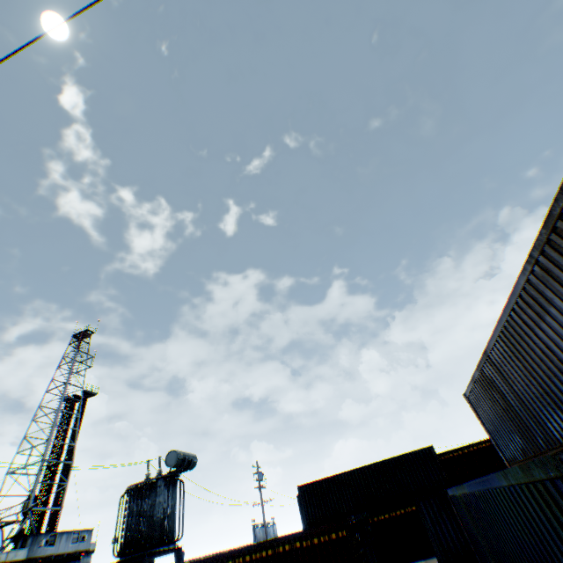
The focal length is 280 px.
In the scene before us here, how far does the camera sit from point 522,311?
21.0 feet

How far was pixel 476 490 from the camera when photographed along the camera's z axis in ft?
20.2

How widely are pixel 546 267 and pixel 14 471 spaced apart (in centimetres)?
5415

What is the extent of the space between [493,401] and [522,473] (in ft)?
26.9

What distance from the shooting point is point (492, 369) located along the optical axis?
29.7ft

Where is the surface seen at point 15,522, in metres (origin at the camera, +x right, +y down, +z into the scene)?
(-29.01, 26.23, 30.69)

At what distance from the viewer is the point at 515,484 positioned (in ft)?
12.4

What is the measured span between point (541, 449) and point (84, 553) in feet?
151

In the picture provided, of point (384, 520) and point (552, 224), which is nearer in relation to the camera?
point (552, 224)

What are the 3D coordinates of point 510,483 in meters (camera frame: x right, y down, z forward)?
(3.21, 2.83, 3.94)

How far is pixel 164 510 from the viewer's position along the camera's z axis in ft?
44.4

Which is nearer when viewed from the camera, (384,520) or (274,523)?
(384,520)

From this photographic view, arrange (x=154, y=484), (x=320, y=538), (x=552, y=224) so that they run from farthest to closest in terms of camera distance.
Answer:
(x=154, y=484) → (x=320, y=538) → (x=552, y=224)

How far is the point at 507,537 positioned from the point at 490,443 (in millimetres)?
30405

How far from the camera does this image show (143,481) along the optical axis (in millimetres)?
14477

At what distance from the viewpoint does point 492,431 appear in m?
11.2

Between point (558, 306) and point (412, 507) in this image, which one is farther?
point (412, 507)

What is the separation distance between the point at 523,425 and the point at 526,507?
20.5ft

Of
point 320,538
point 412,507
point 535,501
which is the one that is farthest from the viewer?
point 412,507

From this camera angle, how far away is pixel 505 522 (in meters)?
5.00

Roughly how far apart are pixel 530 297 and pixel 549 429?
4088 mm

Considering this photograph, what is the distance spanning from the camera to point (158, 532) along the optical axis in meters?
13.0

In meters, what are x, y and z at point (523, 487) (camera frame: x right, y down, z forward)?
(3.09, 2.63, 3.59)
